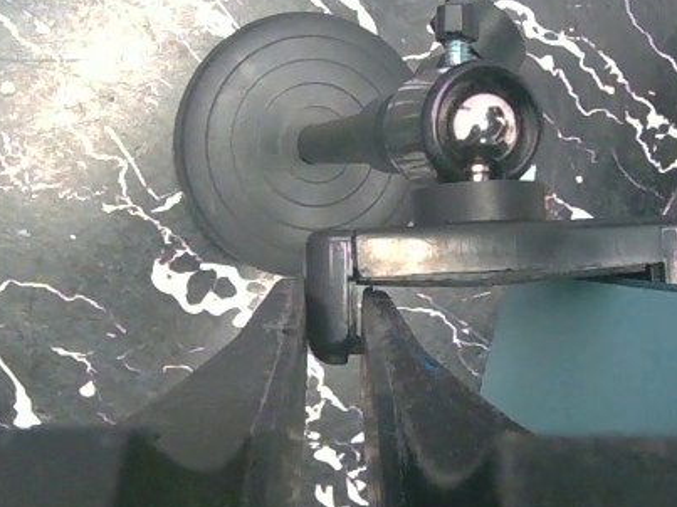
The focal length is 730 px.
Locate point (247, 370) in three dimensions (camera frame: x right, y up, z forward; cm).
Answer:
(-1.2, -1.5, 9.8)

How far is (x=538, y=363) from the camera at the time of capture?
15.6 centimetres

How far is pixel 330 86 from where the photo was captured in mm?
310

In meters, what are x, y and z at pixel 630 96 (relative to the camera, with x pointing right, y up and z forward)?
(0.149, 0.080, 0.365)

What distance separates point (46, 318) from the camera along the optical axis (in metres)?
0.298

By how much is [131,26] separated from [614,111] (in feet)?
0.773

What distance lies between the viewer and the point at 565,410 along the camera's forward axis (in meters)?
0.143

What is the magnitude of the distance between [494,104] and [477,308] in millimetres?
211

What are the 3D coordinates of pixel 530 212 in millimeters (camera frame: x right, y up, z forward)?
(39, 8, 147)

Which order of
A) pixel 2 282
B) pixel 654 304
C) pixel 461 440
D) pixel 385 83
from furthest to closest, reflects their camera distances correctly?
pixel 385 83 > pixel 2 282 > pixel 654 304 > pixel 461 440

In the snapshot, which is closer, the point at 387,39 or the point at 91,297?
the point at 91,297

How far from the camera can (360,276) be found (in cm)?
13.2

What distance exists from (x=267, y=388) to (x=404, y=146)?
9.0 cm

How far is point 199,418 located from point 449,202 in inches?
3.21

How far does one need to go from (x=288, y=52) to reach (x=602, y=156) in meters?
0.170

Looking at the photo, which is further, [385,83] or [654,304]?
[385,83]

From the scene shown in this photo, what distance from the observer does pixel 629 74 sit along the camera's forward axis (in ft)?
1.193

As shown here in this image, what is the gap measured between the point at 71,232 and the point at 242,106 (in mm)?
87

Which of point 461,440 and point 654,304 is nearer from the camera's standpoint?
point 461,440

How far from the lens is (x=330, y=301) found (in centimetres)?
13.2

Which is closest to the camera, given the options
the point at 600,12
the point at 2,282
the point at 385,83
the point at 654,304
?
the point at 654,304

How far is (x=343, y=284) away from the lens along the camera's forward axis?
0.132 meters

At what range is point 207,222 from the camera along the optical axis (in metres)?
0.306
